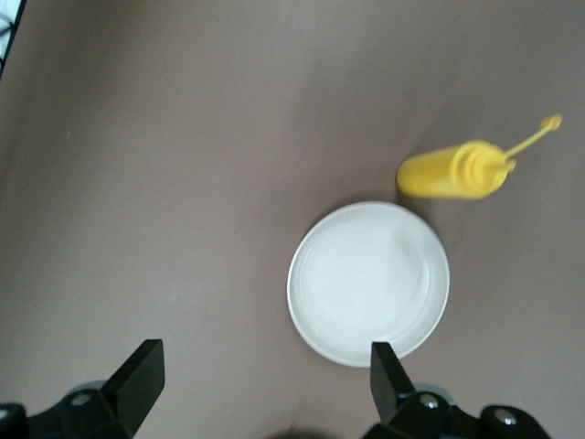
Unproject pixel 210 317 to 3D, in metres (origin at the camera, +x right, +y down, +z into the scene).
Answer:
(-0.103, 0.119, 0.434)

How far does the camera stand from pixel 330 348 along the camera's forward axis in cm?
42.6

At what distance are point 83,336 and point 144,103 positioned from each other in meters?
0.29

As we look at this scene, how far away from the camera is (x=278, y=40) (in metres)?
0.41

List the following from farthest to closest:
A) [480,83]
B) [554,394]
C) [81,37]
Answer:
[554,394] → [480,83] → [81,37]

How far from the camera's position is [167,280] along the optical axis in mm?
426

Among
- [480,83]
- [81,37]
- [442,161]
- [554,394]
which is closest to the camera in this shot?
[442,161]

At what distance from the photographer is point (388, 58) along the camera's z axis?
424 millimetres

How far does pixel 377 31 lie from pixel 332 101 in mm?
100

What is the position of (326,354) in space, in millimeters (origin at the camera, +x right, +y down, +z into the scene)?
(38, 159, 421)

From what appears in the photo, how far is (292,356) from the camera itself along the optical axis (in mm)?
446

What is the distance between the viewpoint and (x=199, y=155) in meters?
0.42

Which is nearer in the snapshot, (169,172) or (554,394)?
(169,172)

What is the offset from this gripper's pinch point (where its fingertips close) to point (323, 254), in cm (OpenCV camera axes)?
(4.5, -1.9, 26.5)

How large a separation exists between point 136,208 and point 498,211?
0.45 meters

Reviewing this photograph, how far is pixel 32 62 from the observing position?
15.56 inches

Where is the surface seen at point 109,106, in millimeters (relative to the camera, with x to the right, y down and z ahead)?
(-214, -132, 405)

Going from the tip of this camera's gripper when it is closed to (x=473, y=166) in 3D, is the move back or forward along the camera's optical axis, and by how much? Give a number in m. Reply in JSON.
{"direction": "forward", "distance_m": 0.132}

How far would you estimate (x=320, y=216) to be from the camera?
0.43 metres

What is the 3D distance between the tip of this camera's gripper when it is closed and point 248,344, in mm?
296

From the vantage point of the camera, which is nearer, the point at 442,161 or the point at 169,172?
the point at 442,161

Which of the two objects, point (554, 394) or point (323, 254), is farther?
point (554, 394)

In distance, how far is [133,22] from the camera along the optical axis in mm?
400

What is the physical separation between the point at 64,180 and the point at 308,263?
30.1cm

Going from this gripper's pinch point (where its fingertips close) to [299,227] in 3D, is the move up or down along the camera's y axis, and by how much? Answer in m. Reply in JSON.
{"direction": "up", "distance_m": 0.052}

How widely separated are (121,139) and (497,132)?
0.46 m

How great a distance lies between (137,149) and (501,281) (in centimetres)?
48.5
